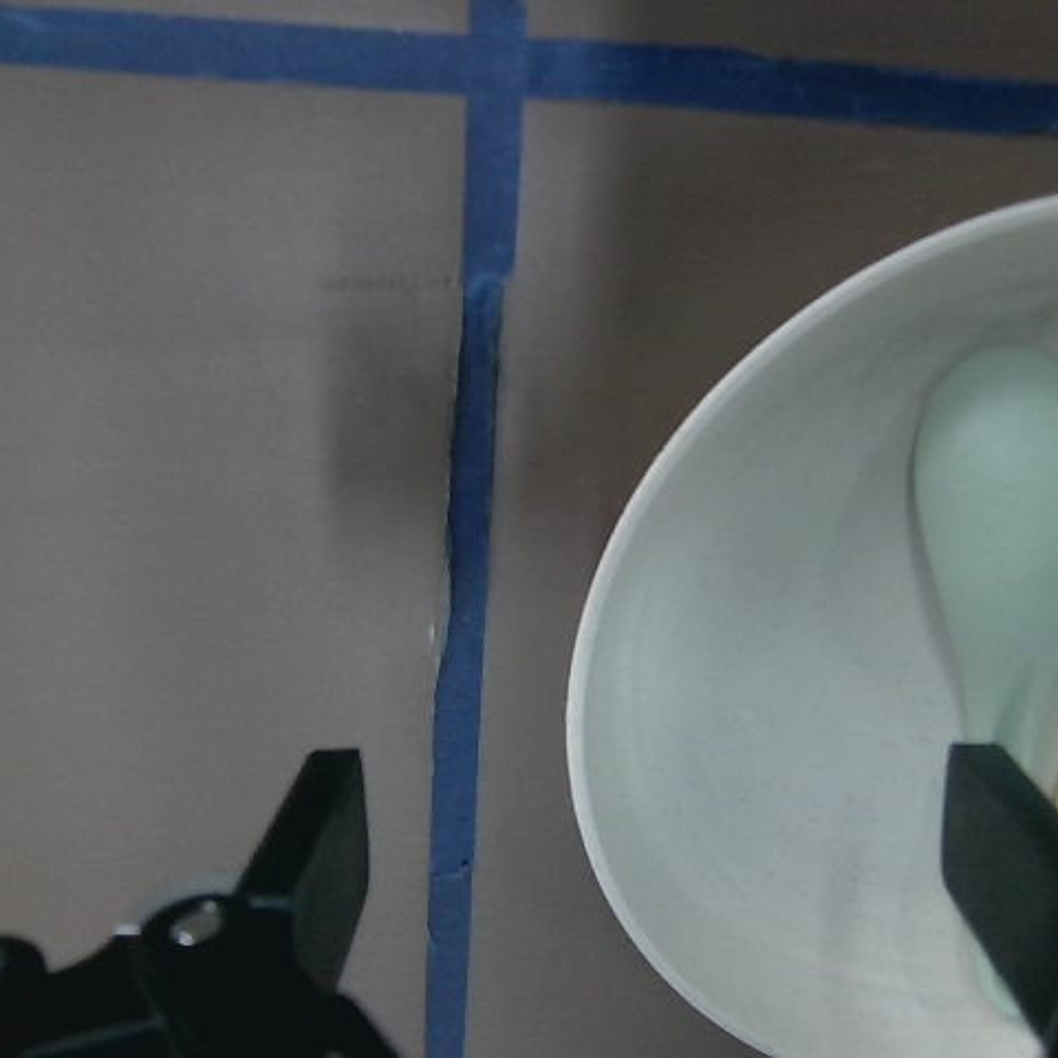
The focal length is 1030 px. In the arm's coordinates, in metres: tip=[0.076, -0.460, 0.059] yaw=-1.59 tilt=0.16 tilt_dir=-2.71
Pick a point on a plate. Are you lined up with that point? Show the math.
Plate: at (765, 706)
Going straight down, the gripper lands at: (626, 638)
Offset right in the image ≈ 0.032 m
Offset up in the image ≈ -0.023 m
Image right, in the arm's axes = (cos(yaw), sin(yaw)) = (cos(-1.59), sin(-1.59)) = (-0.019, -1.000)
Image up, in the arm's axes = (-sin(yaw), cos(yaw)) = (1.000, -0.019)
Move = offset right × image right + offset up × image up = 0.032 × (-0.019, -1.000) + (-0.023) × (1.000, -0.019) = (-0.024, -0.032) m
Target = tip + move = (0.076, -0.460) + (-0.024, -0.032) = (0.052, -0.492) m
Length of the move = √((-0.024)² + (-0.032)²) = 0.040 m
Lined up (within 0.02 m)? 0.040 ≥ 0.02, so no
